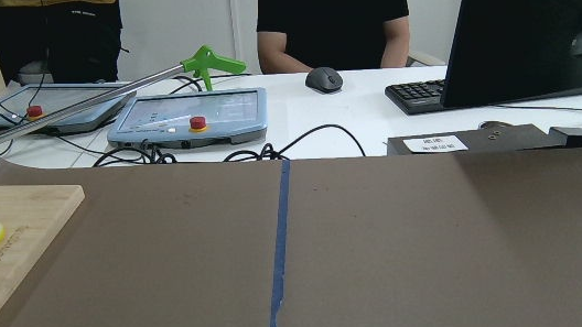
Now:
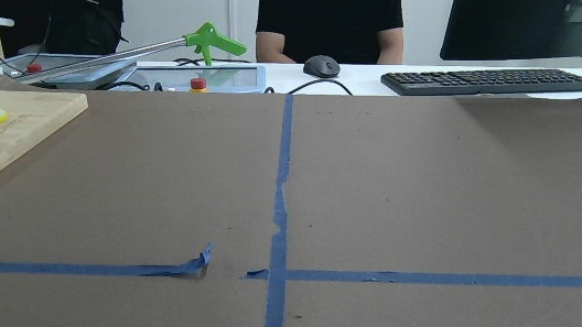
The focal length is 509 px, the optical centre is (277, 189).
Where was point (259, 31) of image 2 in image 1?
[260, 30]
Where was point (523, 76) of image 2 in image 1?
hidden
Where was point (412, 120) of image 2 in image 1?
[411, 195]
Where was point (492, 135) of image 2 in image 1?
[492, 217]
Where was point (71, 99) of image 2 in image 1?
[66, 196]
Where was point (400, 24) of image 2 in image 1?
[405, 13]
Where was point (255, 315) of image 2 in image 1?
out of view
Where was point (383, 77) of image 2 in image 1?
[387, 89]
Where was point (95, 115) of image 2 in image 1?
[93, 206]
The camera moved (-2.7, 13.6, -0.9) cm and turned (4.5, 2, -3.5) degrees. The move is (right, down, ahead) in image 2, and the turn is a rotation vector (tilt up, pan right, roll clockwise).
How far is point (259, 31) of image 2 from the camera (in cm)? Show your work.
In image 1: (260, 30)
Lens distortion: small
With the camera's turn undone = (260, 30) rotated by (-4.5, -2, 3.5) degrees = (251, 71)
Disparity in y = 71 − 31 = 40 px
Pixels from centre = 71 − 189 = -118 px
Depth = (focal length × move down − pixels from centre × move ahead) / disparity = (509 × 13.6 − (-118) × (-0.9)) / 40 = (6922.4 − 106.2) / 40 = 6816.2 / 40 = 170.4 cm
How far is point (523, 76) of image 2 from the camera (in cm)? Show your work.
In image 1: hidden, so can't triangulate
Depth by eye ≈ 114.7 cm
